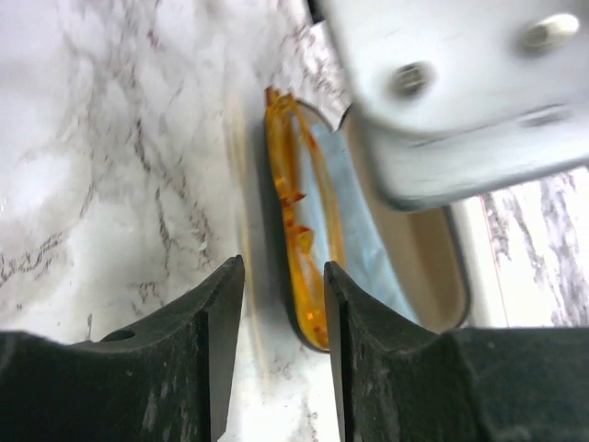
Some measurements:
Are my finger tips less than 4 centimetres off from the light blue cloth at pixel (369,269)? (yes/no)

no

